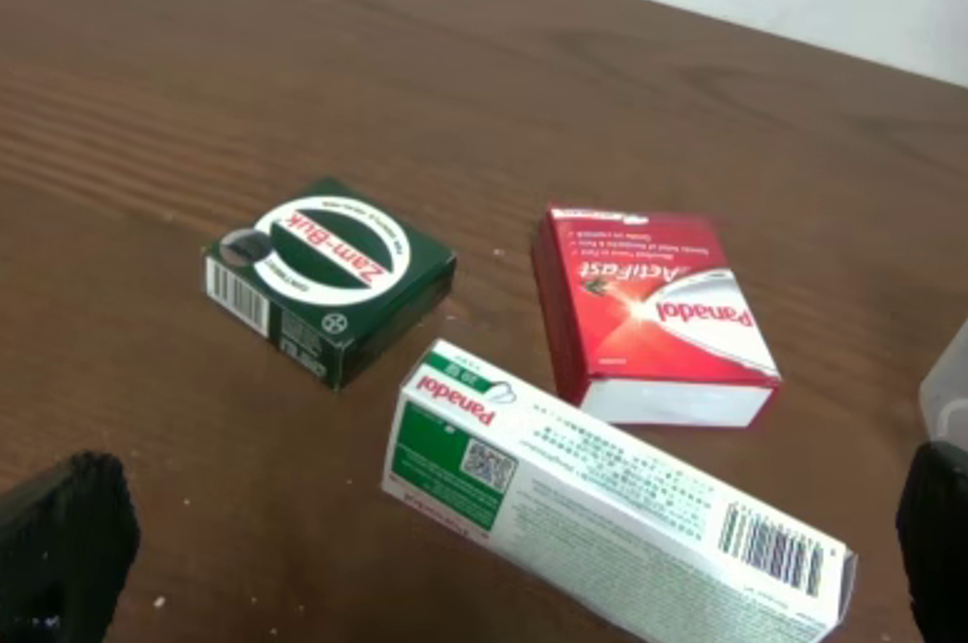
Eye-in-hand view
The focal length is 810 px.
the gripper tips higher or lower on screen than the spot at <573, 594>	higher
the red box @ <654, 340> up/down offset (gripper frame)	down by 94 mm
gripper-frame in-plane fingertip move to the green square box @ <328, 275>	left by 58 mm, down by 73 mm
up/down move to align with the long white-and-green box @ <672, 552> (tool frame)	down by 93 mm
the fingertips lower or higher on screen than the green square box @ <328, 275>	lower
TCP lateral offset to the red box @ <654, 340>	right by 54 mm
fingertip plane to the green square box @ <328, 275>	169 mm
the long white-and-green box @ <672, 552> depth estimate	200 mm
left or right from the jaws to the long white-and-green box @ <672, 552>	right
